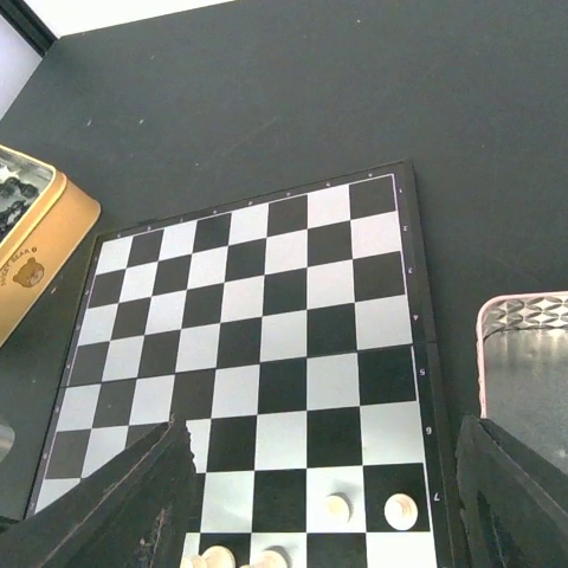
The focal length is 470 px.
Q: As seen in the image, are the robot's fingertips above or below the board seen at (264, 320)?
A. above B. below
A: B
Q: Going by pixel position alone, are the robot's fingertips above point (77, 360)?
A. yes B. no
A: B
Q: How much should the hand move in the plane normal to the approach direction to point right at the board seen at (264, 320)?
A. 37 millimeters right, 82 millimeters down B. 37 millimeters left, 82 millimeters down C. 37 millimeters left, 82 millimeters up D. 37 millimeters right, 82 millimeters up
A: B
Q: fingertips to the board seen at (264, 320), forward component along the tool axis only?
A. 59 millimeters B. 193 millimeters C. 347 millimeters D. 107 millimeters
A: B
